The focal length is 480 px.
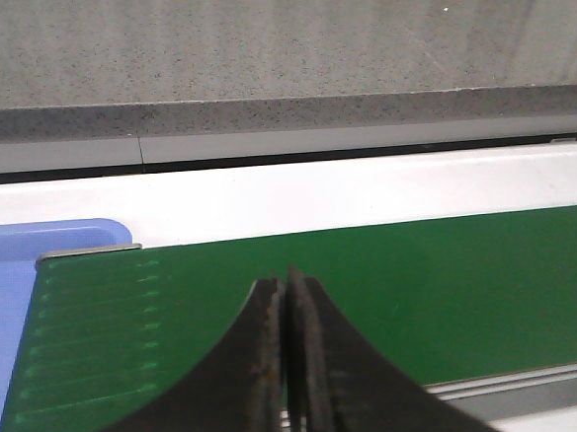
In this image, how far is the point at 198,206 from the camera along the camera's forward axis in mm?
521

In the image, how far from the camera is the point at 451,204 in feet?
1.773

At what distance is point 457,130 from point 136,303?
0.454 metres

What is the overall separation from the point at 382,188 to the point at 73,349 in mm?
361

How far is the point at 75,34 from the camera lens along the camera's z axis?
1.751 feet

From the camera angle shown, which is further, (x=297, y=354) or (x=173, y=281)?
(x=173, y=281)

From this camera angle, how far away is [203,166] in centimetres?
58.2

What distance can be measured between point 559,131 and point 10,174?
0.689 m

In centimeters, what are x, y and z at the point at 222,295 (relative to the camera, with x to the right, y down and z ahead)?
(-4.9, 5.9, 36.2)

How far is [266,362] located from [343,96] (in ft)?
1.609

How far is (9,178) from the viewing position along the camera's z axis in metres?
0.543

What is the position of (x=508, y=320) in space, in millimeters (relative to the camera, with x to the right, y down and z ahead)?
(158, 75, 356)

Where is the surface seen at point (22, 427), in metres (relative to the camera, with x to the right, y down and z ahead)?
(-0.155, 0.123, 0.287)

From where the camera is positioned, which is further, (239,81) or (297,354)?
(239,81)

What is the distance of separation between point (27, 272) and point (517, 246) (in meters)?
0.431

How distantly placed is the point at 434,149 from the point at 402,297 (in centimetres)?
32.0

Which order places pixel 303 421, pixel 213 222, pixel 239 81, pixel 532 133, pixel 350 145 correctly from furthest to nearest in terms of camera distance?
1. pixel 532 133
2. pixel 350 145
3. pixel 239 81
4. pixel 213 222
5. pixel 303 421

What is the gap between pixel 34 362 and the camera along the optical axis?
317 mm

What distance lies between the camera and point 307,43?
0.604 metres

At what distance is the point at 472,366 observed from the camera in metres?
0.330

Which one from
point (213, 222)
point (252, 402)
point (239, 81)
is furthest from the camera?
point (239, 81)

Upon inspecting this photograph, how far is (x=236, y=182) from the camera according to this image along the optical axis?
0.551 metres

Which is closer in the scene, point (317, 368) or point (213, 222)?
point (317, 368)
